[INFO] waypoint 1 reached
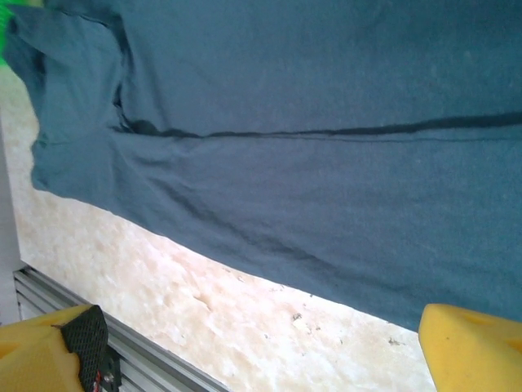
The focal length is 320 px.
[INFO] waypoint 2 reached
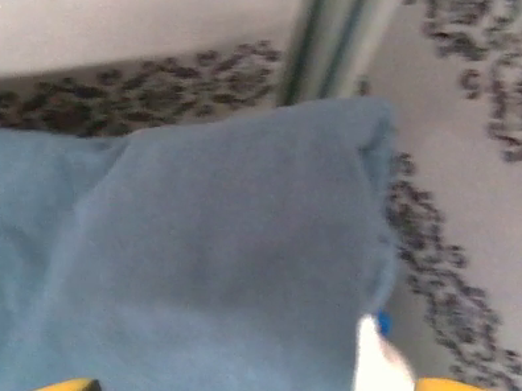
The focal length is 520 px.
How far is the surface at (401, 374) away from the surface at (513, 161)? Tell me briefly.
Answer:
Best guess: 10.6 centimeters.
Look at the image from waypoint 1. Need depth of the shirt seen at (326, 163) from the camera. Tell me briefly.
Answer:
Around 21.5 centimeters.
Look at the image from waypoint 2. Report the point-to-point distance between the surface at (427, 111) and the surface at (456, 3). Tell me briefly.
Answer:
Just about 5.7 centimeters.
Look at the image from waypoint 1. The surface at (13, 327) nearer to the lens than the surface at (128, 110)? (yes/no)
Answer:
yes
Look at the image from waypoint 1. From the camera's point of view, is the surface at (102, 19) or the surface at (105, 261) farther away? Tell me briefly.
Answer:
Farther: the surface at (105, 261)
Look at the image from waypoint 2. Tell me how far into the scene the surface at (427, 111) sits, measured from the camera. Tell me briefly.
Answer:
Maybe 26.9 centimeters.
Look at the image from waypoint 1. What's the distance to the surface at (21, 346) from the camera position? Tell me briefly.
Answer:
Somewhere near 6.9 centimeters.
